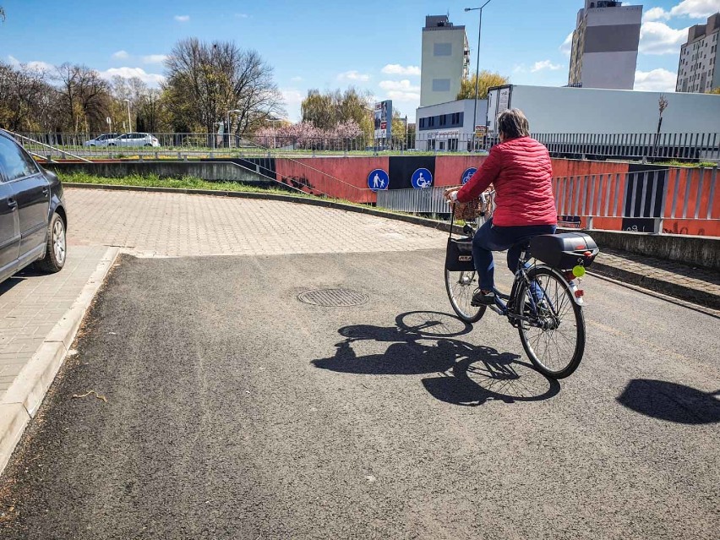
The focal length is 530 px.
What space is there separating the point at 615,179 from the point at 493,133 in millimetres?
22507

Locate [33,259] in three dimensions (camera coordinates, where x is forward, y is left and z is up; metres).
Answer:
(6.09, 3.73, 0.12)

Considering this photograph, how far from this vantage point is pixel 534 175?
14.7 feet

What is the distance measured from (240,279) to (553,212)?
14.1 ft

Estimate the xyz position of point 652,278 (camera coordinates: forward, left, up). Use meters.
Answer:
(7.30, -4.01, -0.12)

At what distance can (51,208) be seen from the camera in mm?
6758

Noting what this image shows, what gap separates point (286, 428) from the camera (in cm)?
338

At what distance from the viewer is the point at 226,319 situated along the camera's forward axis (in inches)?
219

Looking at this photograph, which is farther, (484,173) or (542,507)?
(484,173)

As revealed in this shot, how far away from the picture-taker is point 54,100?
188 ft

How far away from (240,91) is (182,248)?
53823 millimetres

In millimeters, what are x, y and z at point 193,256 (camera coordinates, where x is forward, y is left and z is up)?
(8633, 2704, 219)

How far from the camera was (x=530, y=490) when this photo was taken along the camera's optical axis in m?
2.80

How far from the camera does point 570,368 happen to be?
405 centimetres

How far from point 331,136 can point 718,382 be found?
24819 millimetres

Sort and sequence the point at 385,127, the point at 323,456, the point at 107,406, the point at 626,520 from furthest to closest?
the point at 385,127
the point at 107,406
the point at 323,456
the point at 626,520

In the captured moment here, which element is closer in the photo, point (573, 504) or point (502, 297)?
point (573, 504)

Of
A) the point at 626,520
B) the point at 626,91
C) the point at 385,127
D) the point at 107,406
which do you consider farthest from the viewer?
the point at 385,127

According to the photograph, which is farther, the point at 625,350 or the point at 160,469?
the point at 625,350

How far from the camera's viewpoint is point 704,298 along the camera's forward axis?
21.4 ft

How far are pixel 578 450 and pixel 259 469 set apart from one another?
188 cm

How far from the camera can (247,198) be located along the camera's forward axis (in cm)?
1644

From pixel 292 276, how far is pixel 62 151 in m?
18.7
